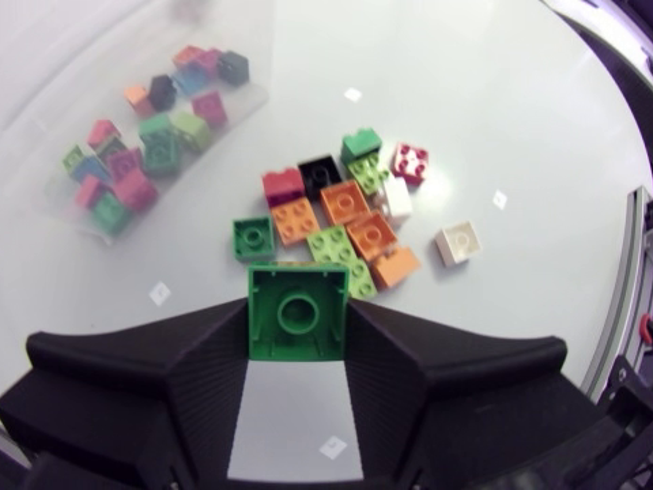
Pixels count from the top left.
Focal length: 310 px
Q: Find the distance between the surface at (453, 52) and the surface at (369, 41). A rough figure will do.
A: approximately 13 cm
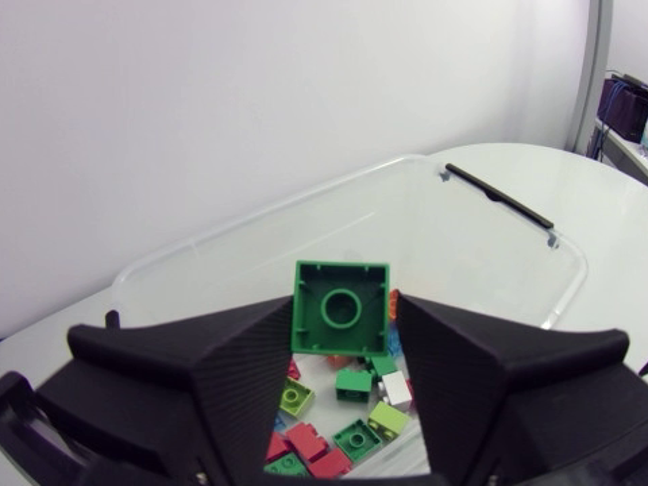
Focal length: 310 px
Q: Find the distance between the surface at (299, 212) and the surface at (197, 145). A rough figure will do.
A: approximately 26 cm
